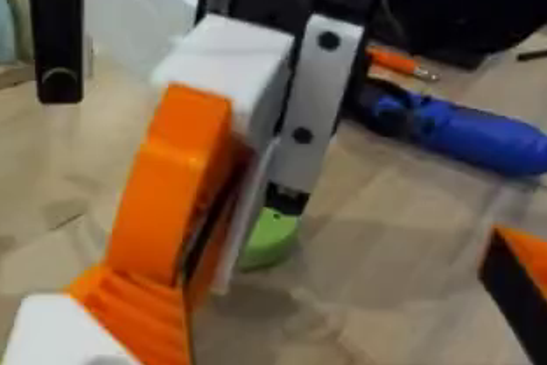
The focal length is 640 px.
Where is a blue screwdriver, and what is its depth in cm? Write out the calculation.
Location: (470, 135)
Endpoints: (462, 160), (479, 111)
Size in pixels = √((479 − 462)² + (160 − 111)²) = 52 px
Actual size ≈ 4.3 cm
Depth = focal length × actual size / size in pixels = 640 × 4.3 / 52 = 52.9 cm
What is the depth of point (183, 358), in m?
0.121
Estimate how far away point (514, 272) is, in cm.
15.7
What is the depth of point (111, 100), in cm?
60.2
